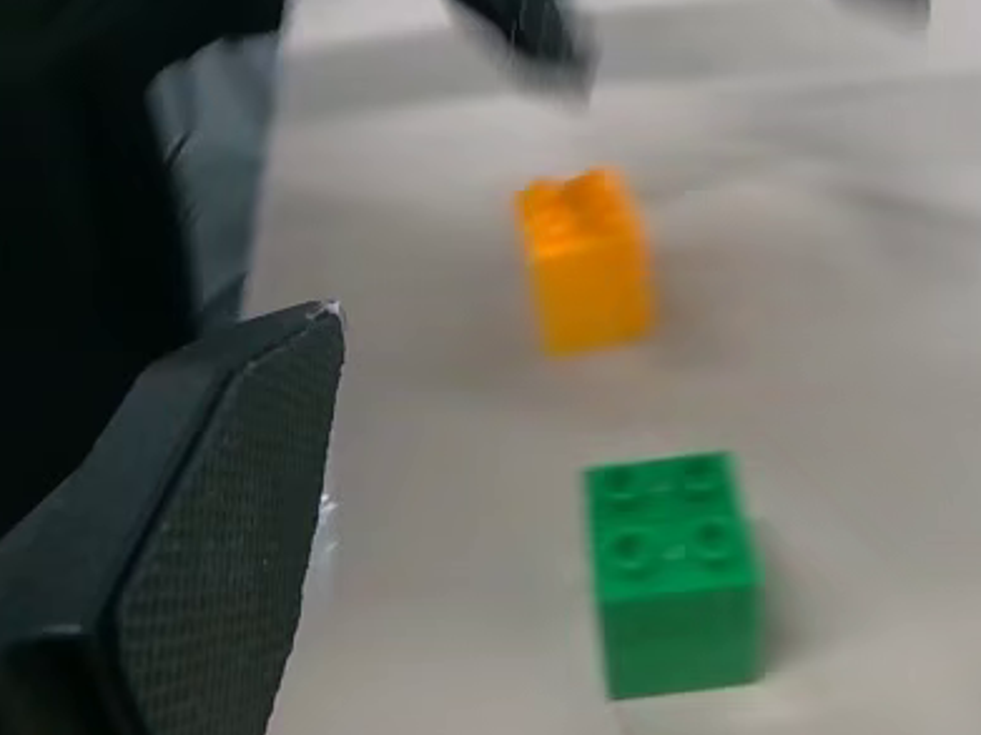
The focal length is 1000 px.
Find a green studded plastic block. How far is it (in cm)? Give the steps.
Pixel: (668, 533)
Edges: (664, 461), (689, 687)
Size in the image = sqrt((689 - 664)**2 + (687 - 461)**2) = 227 px
Real size ~ 4.3 cm
Distance = focal length * real size / size in the image = 1000 * 4.3 / 227 = 18.9 cm
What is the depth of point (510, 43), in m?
0.249
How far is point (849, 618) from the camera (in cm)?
20.1
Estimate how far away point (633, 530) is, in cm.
18.2
